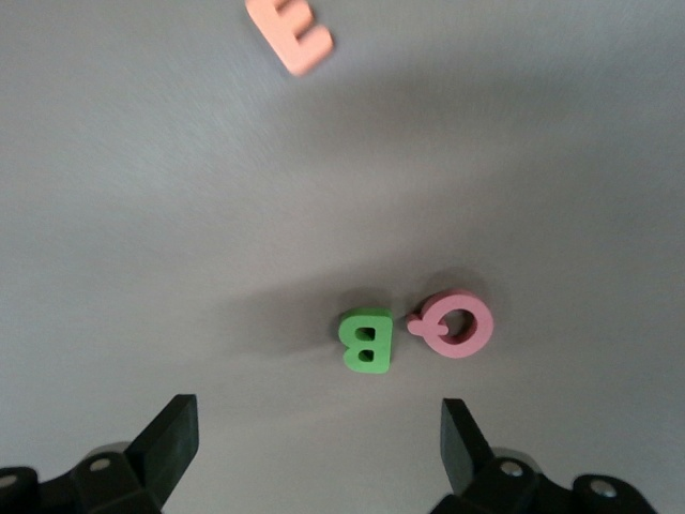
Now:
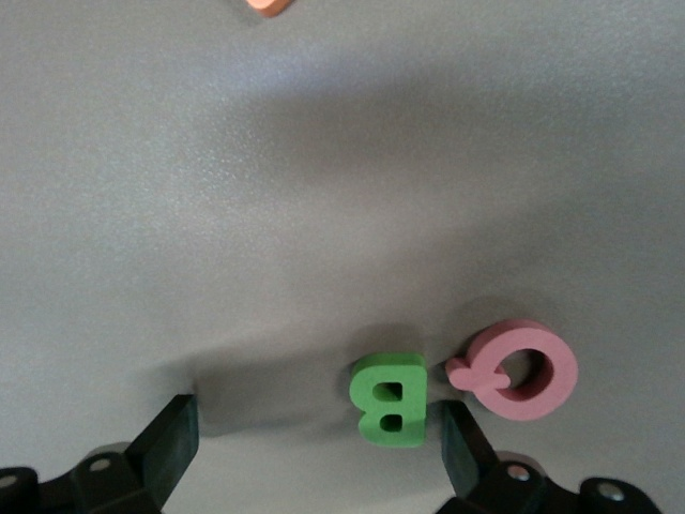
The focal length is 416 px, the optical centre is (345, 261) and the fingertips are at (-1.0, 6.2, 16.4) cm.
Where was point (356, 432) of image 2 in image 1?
[341, 360]
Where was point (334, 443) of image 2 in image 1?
[325, 368]
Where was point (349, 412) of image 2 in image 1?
[337, 347]
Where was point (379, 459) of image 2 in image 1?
[355, 380]
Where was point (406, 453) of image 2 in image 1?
[374, 377]
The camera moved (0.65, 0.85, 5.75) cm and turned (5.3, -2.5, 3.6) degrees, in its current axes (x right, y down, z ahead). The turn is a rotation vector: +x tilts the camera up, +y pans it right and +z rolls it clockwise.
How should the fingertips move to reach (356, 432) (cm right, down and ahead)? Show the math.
Same point in image 1: (341, 360)
Lens distortion: small
Without the rotation = (341, 360) rotated by (-5.3, 2.5, -3.6) degrees = (367, 401)
Parallax in y = 401 - 432 = -31 px
Pixels from centre = 401 - 261 = 140 px
Depth = (focal length * move down - pixels from centre * move ahead) / parallax = (416 * 0.85 - 140 * 5.75) / (-31) = (353.6 - 805) / (-31) = -451.4 / (-31) = 14.6 cm
Right of the camera = (x - centre x) * depth / focal length = (356 - 345) * 14.6 / 416 = 0.4 cm
Down from the camera = (y - centre y) * depth / focal length = (432 - 261) * 14.6 / 416 = 6.0 cm
From the fingertips = (right, down, depth) - fingertips = (0.4, 6.0, 14.6) - (-1.0, 6.2, 16.4) = (1.4, -0.2, -1.8) cm
Between the fingers? yes
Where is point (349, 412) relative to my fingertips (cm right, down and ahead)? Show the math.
Same point in image 1: (337, 347)
Lens distortion: small, but the point shifts too little to triangulate reliably
Depth by eye: about 14.5 cm
Right of the camera = (x - centre x) * depth / focal length = (349 - 345) * 14.5 / 416 = 0.1 cm
Down from the camera = (y - centre y) * depth / focal length = (412 - 261) * 14.5 / 416 = 5.3 cm
From the fingertips = (right, down, depth) - fingertips = (0.1, 5.3, 14.5) - (-1.0, 6.2, 16.4) = (1.1, -0.9, -1.9) cm
Between the fingers? maybe
